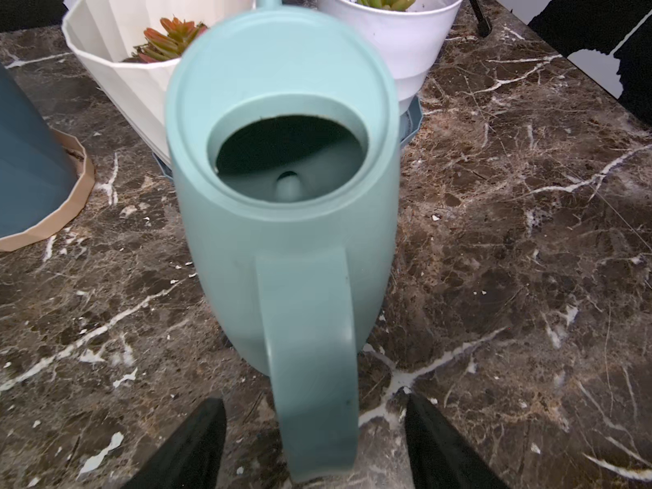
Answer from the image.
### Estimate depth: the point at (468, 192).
0.299 m

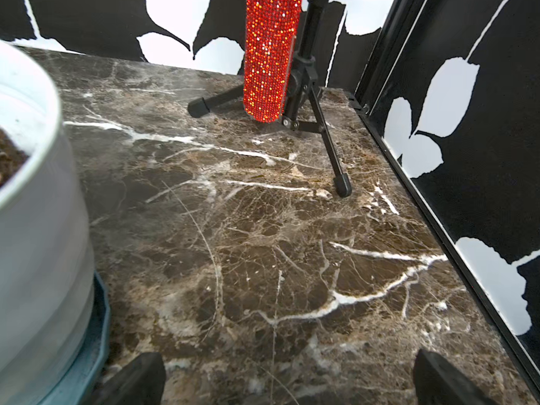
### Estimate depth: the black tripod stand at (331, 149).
0.259 m

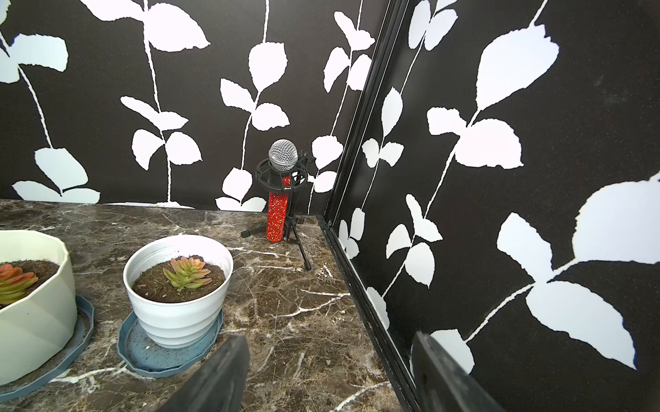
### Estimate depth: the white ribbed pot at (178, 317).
0.289 m

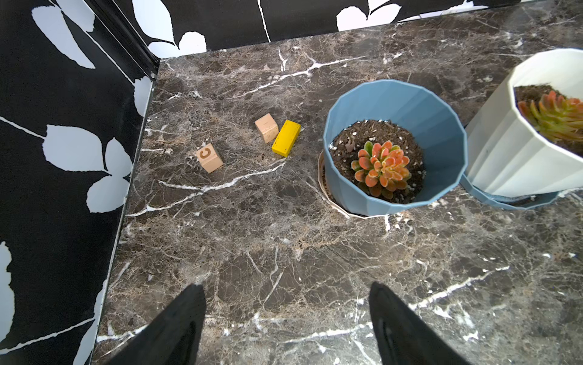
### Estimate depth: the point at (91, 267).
0.333 m

